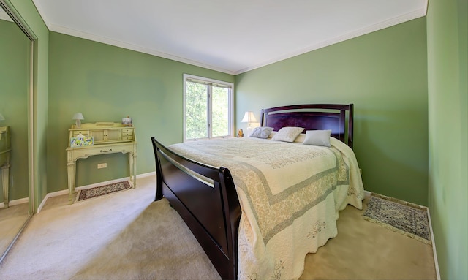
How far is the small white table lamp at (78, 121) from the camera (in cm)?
274.6
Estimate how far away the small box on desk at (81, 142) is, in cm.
263.9
